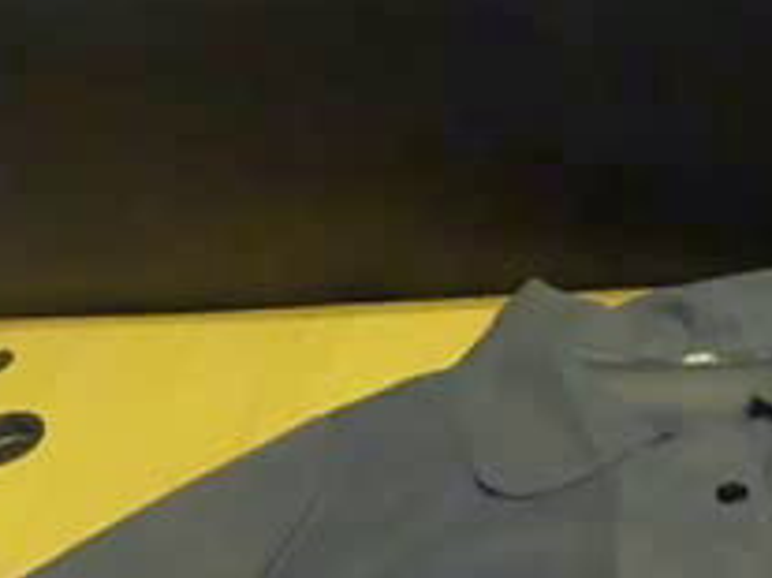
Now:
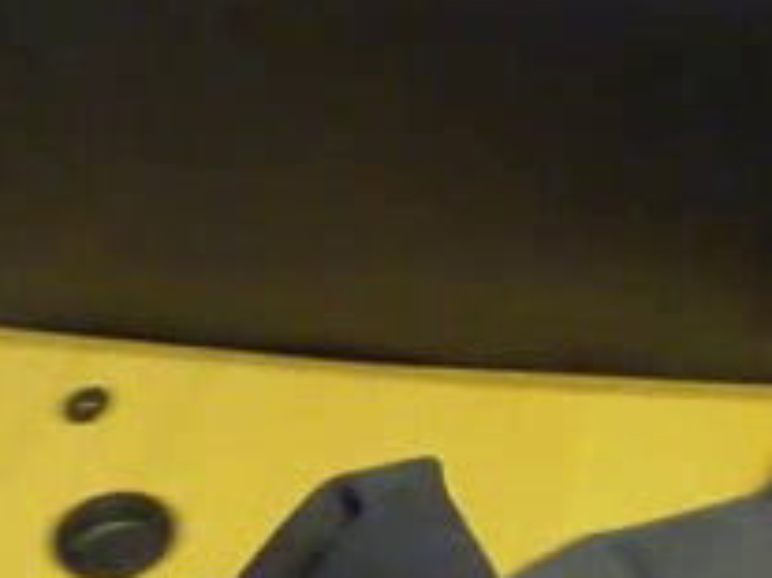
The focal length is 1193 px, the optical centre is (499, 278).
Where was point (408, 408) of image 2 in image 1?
[218, 340]
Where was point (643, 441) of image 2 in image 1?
[390, 344]
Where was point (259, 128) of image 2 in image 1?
[53, 133]
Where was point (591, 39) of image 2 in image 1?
[232, 38]
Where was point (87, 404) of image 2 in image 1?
out of view
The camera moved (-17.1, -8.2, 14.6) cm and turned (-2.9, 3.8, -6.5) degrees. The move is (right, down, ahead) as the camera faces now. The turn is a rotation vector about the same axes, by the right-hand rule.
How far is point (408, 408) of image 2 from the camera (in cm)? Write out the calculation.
Same point in image 1: (218, 340)
Lens distortion: too large to triangulate
Depth ~ 53.2 cm
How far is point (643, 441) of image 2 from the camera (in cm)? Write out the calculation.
Same point in image 1: (390, 344)
Lens distortion: too large to triangulate
Depth ~ 50.3 cm
